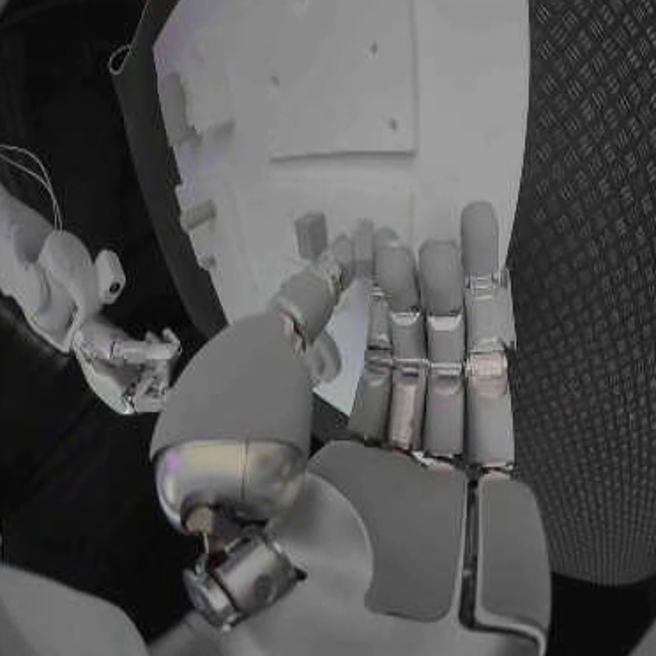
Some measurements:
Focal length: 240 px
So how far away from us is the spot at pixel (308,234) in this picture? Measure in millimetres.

141 mm

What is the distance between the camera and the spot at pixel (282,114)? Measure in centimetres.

12.9 cm

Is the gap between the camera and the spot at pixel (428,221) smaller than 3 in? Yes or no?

No

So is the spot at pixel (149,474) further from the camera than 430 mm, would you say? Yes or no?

Yes

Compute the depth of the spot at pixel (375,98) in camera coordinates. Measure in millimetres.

93 mm

